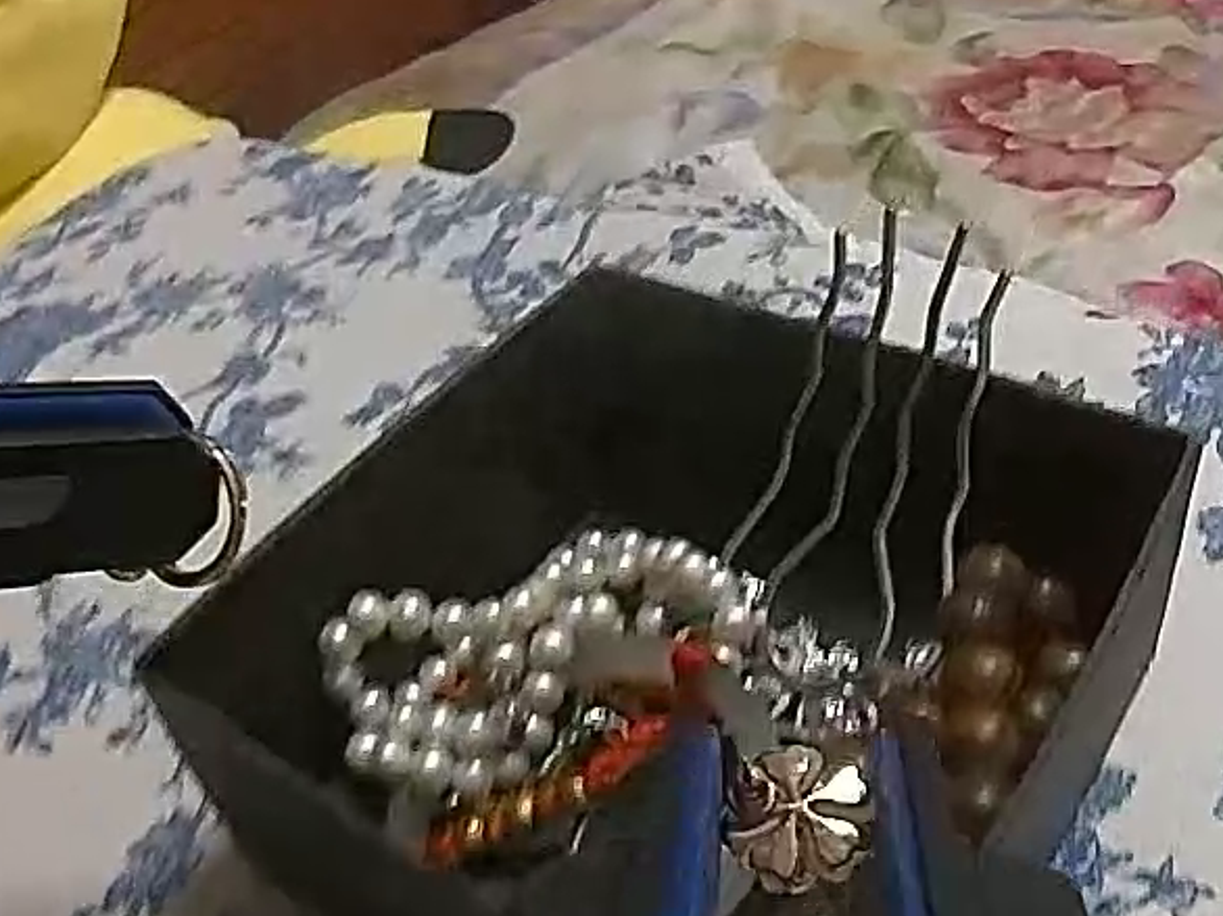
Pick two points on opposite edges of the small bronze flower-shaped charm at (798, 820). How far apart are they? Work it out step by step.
Actual size ≈ 1.5 cm
Opposite edges: (798, 745), (798, 889)
Size in pixels = 889 - 745 = 144 px
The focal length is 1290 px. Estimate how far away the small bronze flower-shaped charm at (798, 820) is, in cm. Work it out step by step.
Depth = focal length × actual size / size in pixels = 1290 × 1.5 / 144 = 13.4 cm
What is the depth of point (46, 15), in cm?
57.7
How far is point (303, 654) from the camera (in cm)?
21.3
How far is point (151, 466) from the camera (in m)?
0.146
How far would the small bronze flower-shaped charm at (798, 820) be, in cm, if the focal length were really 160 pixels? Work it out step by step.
Depth = focal length × actual size / size in pixels = 160 × 1.5 / 144 = 1.7 cm
